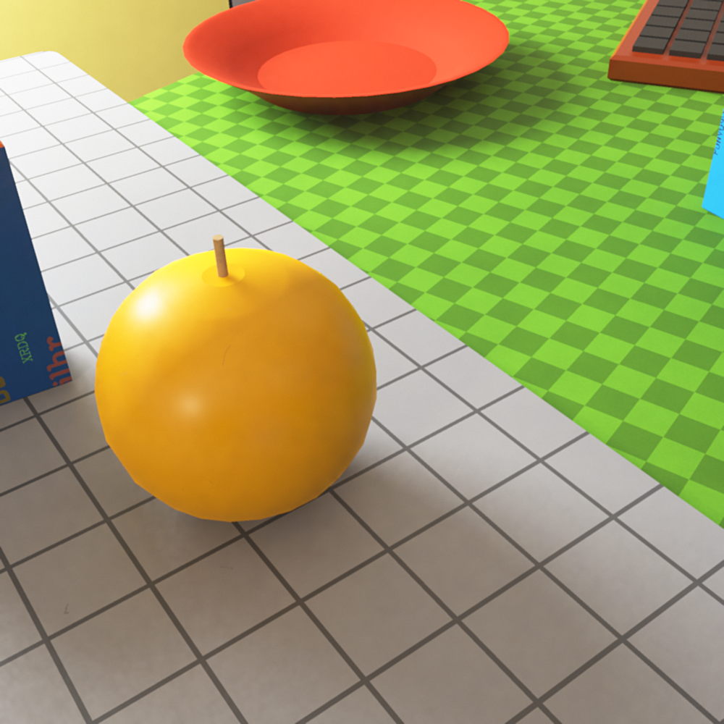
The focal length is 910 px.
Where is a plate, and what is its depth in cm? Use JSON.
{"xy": [345, 51], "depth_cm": 52.6}
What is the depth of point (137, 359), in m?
0.207
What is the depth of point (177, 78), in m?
1.586
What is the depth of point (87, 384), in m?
0.290
